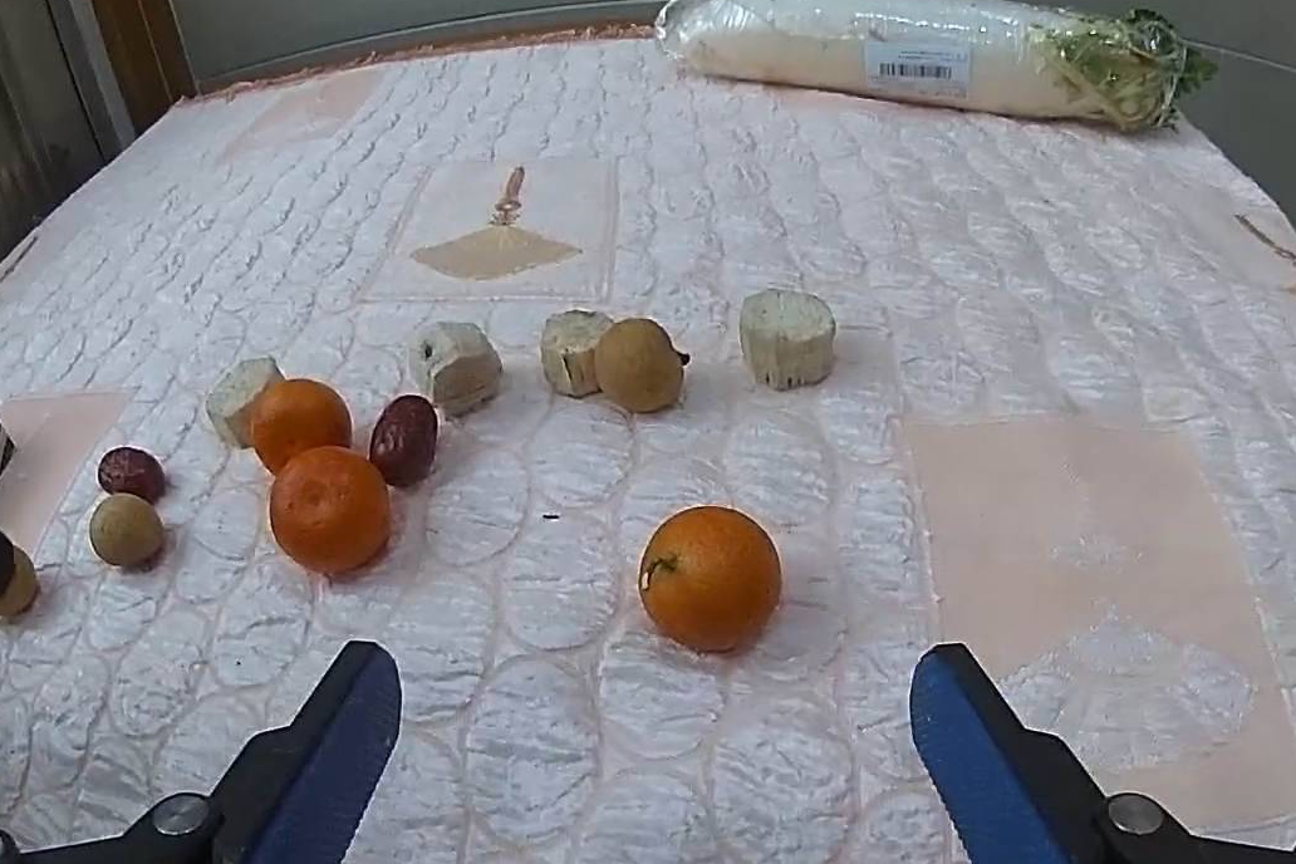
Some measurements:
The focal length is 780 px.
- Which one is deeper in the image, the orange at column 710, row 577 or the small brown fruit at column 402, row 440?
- The small brown fruit.
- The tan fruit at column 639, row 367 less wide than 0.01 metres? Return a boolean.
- False
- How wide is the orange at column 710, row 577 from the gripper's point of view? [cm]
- Around 3.1 centimetres.
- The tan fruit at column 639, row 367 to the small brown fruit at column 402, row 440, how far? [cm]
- Around 7.2 centimetres.
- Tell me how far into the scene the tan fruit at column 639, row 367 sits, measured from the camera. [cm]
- Around 22.3 centimetres.
